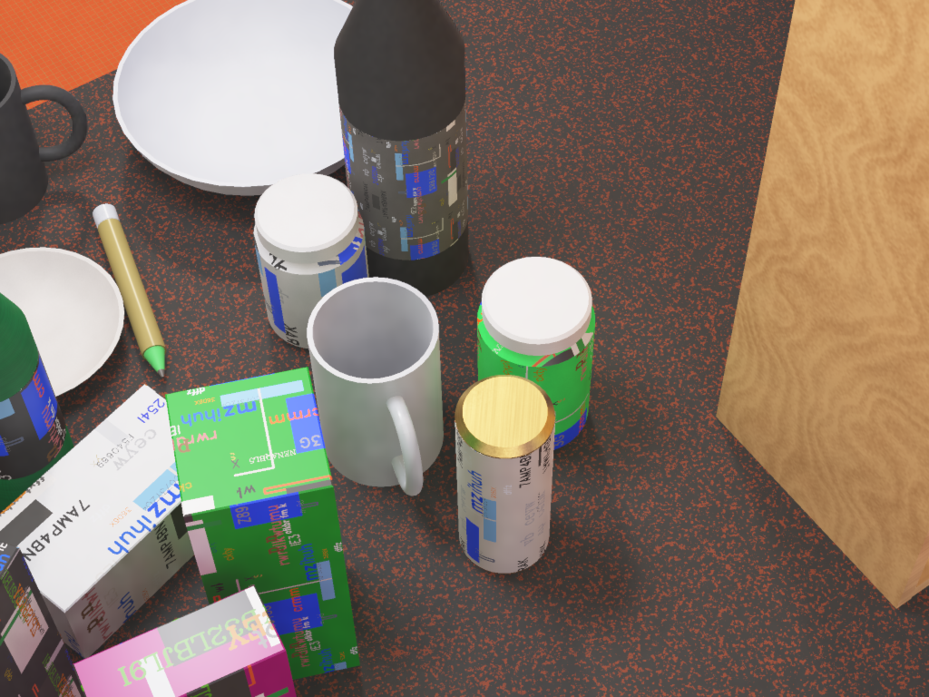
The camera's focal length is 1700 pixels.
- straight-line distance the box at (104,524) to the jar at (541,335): 26.5 cm
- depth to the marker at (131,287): 109.7 cm
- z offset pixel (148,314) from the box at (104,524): 14.2 cm
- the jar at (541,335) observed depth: 94.4 cm
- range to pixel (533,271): 97.1 cm
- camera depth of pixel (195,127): 119.4 cm
